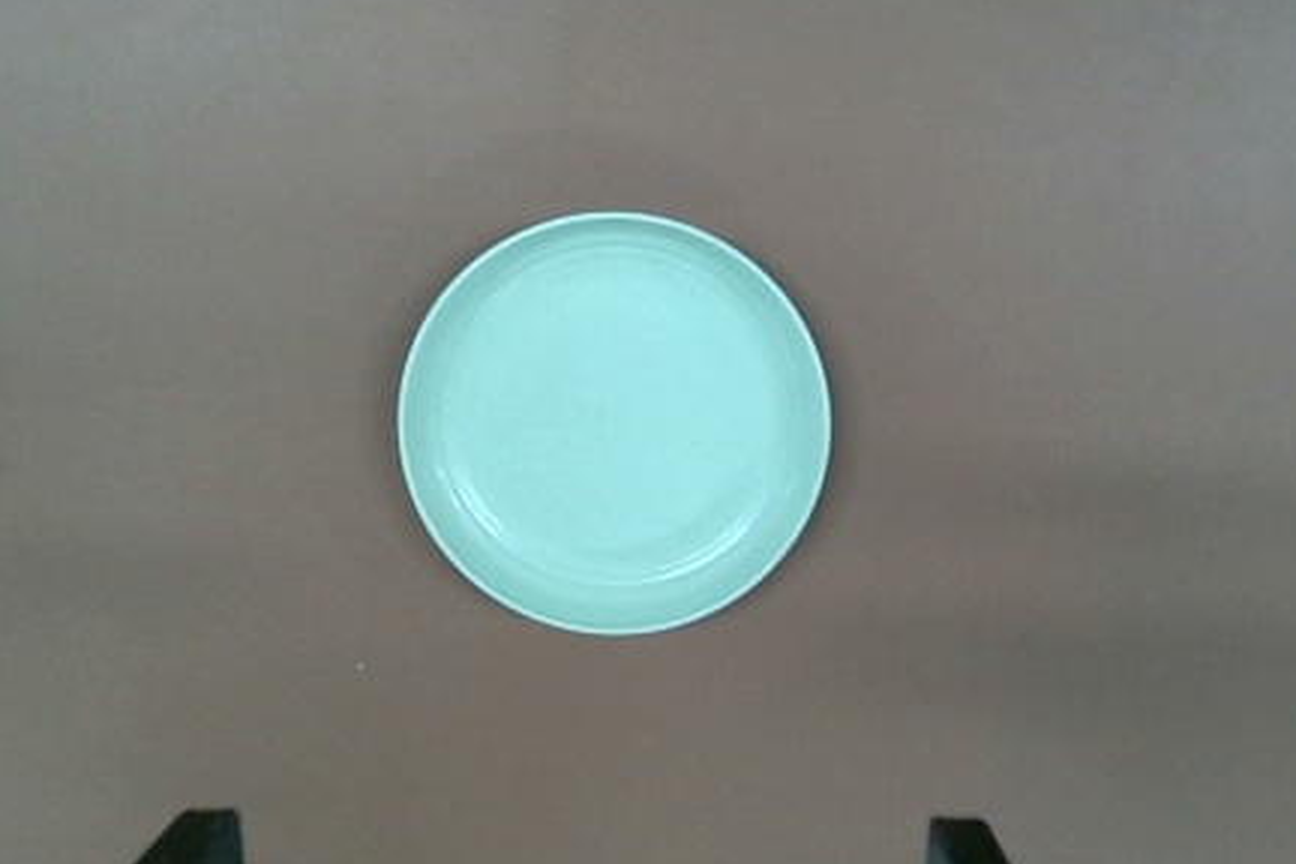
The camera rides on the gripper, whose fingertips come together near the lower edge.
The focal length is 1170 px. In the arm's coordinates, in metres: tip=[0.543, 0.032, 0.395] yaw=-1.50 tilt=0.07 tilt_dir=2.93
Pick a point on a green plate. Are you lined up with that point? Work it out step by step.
Green plate: at (616, 424)
Going straight down, the gripper lands at: (658, 397)
Error right in the image: about -0.020 m
Error up in the image: about -0.013 m
Image right, in the arm's axes = (cos(yaw), sin(yaw)) = (cos(-1.50), sin(-1.50)) = (0.071, -0.997)
Image up, in the arm's axes = (-sin(yaw), cos(yaw)) = (0.997, 0.071)
Move = error right * image right + error up * image up = -0.020 * (0.071, -0.997) + (-0.013) * (0.997, 0.071) = (-0.014, 0.019) m
Goal = tip + move = (0.543, 0.032) + (-0.014, 0.019) = (0.529, 0.051) m
Length of the move = sqrt((-0.014)^2 + 0.019^2) = 0.024 m
Lined up (within 0.02 m)? 0.024 >= 0.02, so no
